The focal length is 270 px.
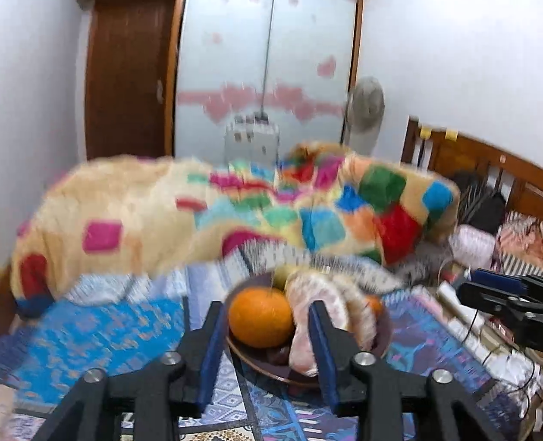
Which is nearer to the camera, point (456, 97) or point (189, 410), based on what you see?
point (189, 410)

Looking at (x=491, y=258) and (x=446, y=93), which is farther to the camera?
(x=446, y=93)

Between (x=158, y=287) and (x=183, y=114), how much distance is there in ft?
5.785

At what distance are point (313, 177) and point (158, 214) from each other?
0.665 metres

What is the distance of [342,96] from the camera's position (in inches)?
83.16

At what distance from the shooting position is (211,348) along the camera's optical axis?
8.3cm

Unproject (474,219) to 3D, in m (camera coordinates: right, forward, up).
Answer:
(0.847, 0.870, 0.025)

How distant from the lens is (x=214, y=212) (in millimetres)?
567

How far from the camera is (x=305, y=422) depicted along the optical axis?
175mm

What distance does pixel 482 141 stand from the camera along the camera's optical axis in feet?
3.415

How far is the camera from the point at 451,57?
3.619ft

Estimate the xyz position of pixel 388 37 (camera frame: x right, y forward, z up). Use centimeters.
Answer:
(91.2, 156.4, 146.1)

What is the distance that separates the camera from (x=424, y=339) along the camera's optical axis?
0.264 m

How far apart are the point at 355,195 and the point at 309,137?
1519 mm

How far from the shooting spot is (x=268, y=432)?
0.541ft

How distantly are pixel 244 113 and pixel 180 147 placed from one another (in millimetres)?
567

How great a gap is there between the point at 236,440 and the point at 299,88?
224.5 cm

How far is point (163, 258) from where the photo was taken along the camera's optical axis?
0.479 metres

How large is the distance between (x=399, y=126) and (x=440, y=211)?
1.317 metres

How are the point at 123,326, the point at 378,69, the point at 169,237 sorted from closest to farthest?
the point at 123,326 < the point at 169,237 < the point at 378,69

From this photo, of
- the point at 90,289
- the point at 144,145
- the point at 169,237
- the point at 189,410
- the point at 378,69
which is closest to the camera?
the point at 189,410

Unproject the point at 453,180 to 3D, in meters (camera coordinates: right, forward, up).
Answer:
(0.962, 1.161, 0.233)

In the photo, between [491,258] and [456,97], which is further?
[456,97]
